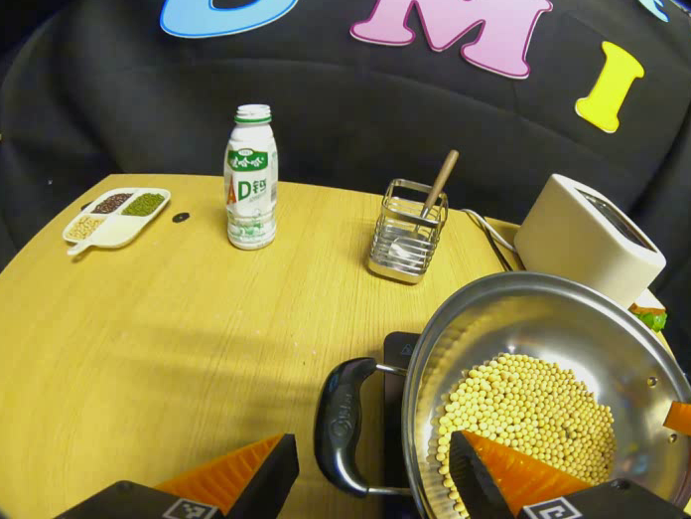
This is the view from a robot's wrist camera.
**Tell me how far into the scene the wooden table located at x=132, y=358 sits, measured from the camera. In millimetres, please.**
250 mm.

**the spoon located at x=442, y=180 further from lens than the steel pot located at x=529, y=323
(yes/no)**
Yes.

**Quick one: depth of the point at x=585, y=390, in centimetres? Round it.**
21 cm.

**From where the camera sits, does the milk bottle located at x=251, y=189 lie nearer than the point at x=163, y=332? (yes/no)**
No.

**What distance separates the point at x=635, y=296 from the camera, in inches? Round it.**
11 in.

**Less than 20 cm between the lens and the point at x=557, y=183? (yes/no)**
No.

